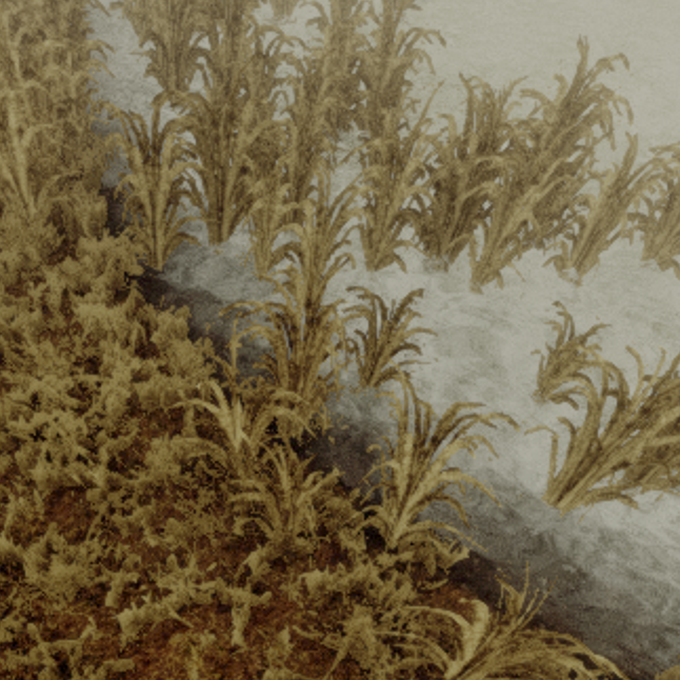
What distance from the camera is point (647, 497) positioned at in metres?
5.80

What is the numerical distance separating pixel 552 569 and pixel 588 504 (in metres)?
0.54

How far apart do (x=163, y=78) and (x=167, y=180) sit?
2988 millimetres

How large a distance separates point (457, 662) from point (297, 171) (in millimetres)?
4368

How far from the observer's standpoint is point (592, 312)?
23.2 feet

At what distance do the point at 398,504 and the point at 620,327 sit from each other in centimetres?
340

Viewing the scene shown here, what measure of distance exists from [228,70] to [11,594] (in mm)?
5734

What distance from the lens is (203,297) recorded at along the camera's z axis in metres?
6.40

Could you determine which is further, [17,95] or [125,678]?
[17,95]

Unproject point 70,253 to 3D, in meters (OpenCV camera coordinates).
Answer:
(-2.78, -0.89, 6.53)

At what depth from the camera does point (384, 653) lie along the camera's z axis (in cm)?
408

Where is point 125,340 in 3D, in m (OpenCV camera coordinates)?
(-1.99, 0.00, 5.91)

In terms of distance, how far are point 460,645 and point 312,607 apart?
46.5 inches

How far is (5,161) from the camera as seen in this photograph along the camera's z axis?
5.77 meters

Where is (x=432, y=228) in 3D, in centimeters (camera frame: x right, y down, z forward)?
(80, -104, 658)

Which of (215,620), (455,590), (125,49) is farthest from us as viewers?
(125,49)

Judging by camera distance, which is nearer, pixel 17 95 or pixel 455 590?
pixel 455 590

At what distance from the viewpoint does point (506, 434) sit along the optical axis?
235 inches

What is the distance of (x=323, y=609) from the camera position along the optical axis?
475 centimetres

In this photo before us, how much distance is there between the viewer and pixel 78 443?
17.0 feet

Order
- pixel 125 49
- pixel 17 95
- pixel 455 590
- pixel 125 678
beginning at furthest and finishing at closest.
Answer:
pixel 125 49 → pixel 17 95 → pixel 455 590 → pixel 125 678

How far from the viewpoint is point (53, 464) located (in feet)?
16.9

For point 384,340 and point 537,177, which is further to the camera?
point 537,177
